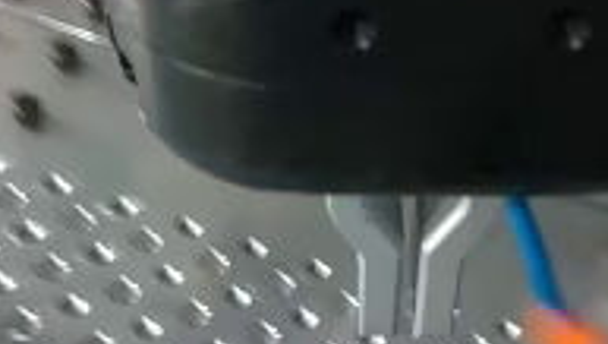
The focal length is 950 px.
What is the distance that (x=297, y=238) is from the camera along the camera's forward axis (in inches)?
11.58

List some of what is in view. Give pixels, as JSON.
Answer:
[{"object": "cable", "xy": [533, 254]}]

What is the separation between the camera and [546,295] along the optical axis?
0.961 feet

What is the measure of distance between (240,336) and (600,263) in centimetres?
12.8

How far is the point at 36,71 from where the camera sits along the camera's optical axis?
32.2cm

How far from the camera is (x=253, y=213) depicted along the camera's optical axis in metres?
0.297

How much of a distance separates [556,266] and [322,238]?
0.079 meters

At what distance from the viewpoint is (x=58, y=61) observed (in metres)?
0.324

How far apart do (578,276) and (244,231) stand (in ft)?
0.363

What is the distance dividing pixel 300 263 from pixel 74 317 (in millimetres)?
69

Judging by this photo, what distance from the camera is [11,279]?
0.853ft

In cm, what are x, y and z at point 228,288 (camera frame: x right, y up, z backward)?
(-2.2, -3.3, -27.4)

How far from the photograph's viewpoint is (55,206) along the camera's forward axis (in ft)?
0.923

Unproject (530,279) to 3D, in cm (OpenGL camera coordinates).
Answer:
(7.2, -3.4, -30.1)

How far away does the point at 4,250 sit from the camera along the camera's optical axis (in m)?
0.266
